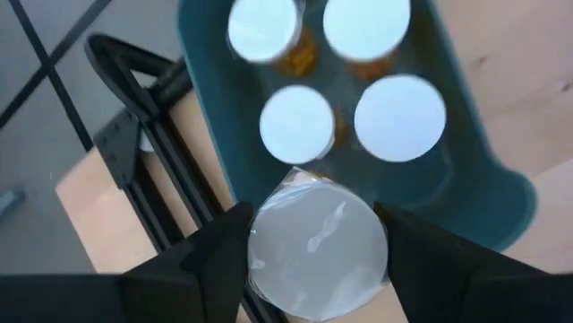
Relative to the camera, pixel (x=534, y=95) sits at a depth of 18.4 cm.
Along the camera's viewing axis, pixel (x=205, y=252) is 6.7 cm out.
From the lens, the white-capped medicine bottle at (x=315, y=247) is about 8.9 cm away.
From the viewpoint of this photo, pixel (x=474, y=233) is 14.6 cm away.
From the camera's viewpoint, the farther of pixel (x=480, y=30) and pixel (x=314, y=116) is pixel (x=480, y=30).
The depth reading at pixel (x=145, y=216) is 27.4 cm.
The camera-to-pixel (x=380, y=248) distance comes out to 8.8 cm.
